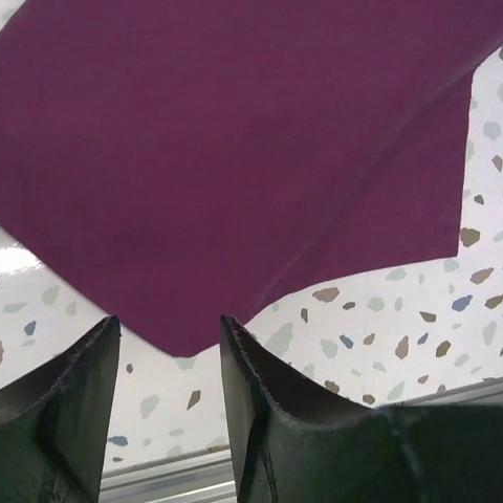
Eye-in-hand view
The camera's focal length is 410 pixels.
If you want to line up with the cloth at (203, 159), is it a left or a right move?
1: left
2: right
2: right
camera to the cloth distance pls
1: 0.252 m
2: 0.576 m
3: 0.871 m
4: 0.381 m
1: 0.252 m
